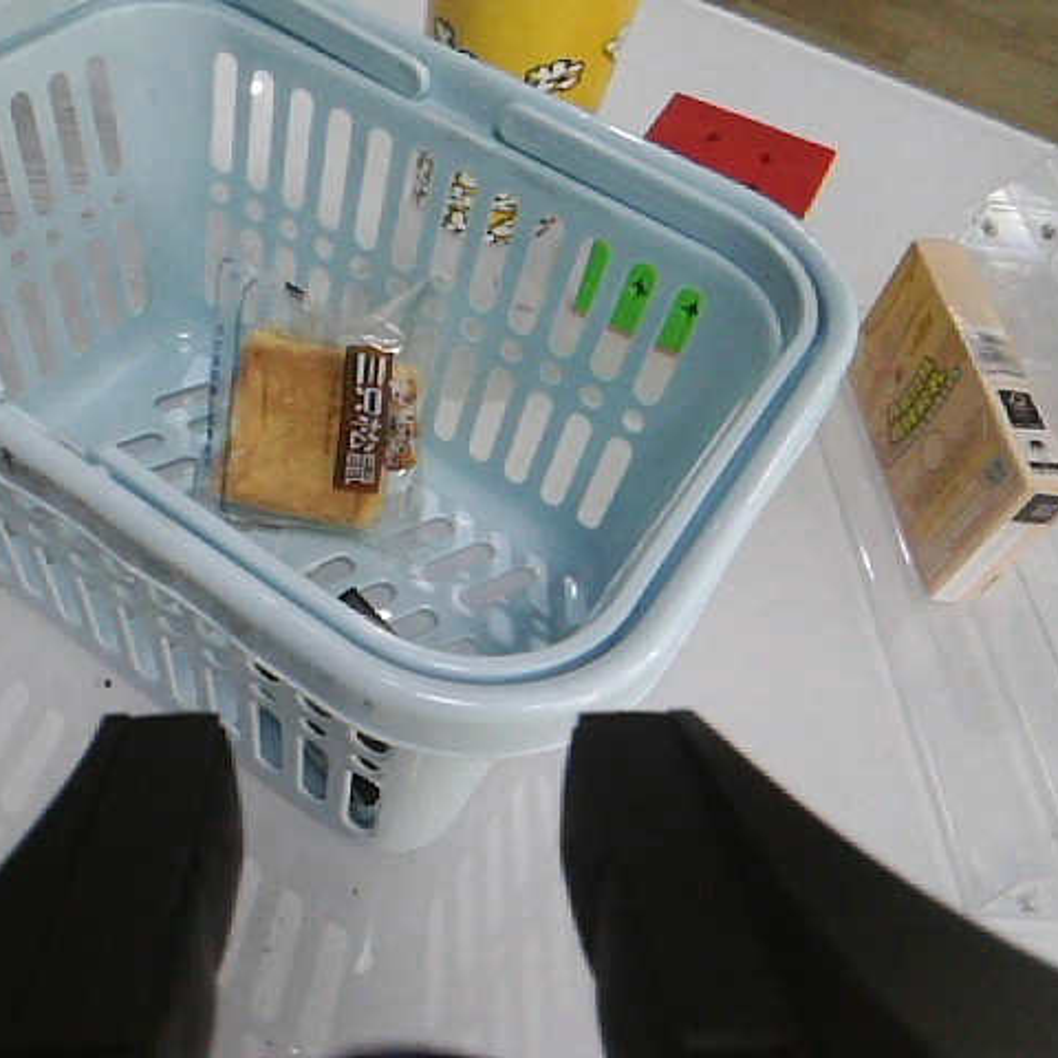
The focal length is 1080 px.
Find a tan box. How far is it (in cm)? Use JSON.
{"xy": [970, 461], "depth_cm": 46.9}
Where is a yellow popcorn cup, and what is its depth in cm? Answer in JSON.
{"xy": [560, 45], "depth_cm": 51.7}
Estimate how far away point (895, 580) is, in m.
0.506
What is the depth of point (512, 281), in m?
0.415
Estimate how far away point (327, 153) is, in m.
0.435
